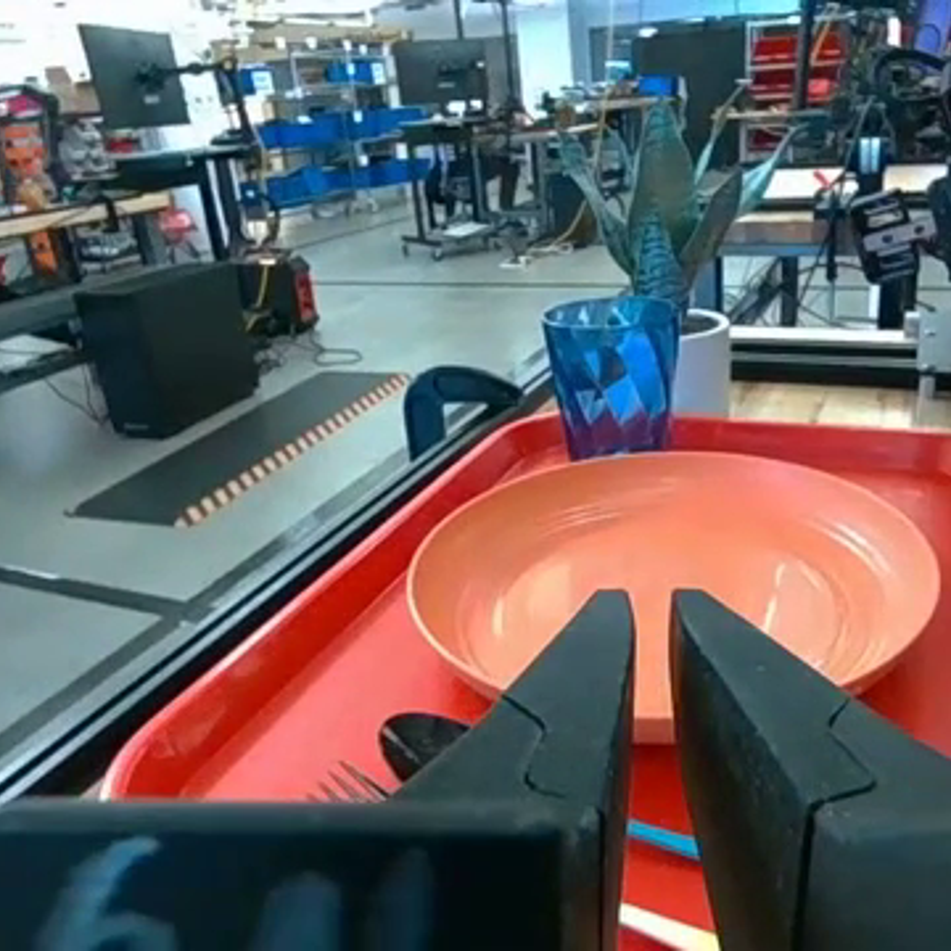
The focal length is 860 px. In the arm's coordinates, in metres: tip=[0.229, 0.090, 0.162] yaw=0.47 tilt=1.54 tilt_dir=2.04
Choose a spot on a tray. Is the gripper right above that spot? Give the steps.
Tray: pixel (331, 669)
Spot straight below the gripper: below the image
Offset right in the image: about -0.144 m
Offset up in the image: about 0.249 m
Image right, in the arm's axes = (cos(yaw), sin(yaw)) = (cos(0.47), sin(0.47)) = (0.892, 0.453)
Image up, in the arm's axes = (-sin(yaw), cos(yaw)) = (-0.453, 0.892)
Move = offset right * image right + offset up * image up = -0.144 * (0.892, 0.453) + 0.249 * (-0.453, 0.892) = (-0.241, 0.157) m
Goal = tip + move = (0.229, 0.090) + (-0.241, 0.157) = (-0.012, 0.247) m
Length of the move = sqrt((-0.241)^2 + 0.157^2) = 0.288 m
Lined up (within 0.02 m)? 0.288 >= 0.02, so no
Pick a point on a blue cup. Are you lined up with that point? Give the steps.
Blue cup: pixel (614, 334)
Spot straight below the gripper: below the image
Offset right in the image: about 0.005 m
Offset up in the image: about 0.416 m
Image right, in the arm's axes = (cos(yaw), sin(yaw)) = (cos(0.47), sin(0.47)) = (0.892, 0.453)
Image up, in the arm's axes = (-sin(yaw), cos(yaw)) = (-0.453, 0.892)
Move = offset right * image right + offset up * image up = 0.005 * (0.892, 0.453) + 0.416 * (-0.453, 0.892) = (-0.184, 0.373) m
Goal = tip + move = (0.229, 0.090) + (-0.184, 0.373) = (0.045, 0.463) m
Length of the move = sqrt((-0.184)^2 + 0.373^2) = 0.416 m
Lined up (within 0.02 m)? 0.416 >= 0.02, so no
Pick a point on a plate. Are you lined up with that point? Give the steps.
Plate: pixel (743, 527)
Spot straight below the gripper: below the image
Offset right in the image: about 0.069 m
Offset up in the image: about 0.348 m
Image right, in the arm's axes = (cos(yaw), sin(yaw)) = (cos(0.47), sin(0.47)) = (0.892, 0.453)
Image up, in the arm's axes = (-sin(yaw), cos(yaw)) = (-0.453, 0.892)
Move = offset right * image right + offset up * image up = 0.069 * (0.892, 0.453) + 0.348 * (-0.453, 0.892) = (-0.096, 0.342) m
Goal = tip + move = (0.229, 0.090) + (-0.096, 0.342) = (0.133, 0.432) m
Length of the move = sqrt((-0.096)^2 + 0.342^2) = 0.355 m
Lined up (within 0.02 m)? 0.355 >= 0.02, so no
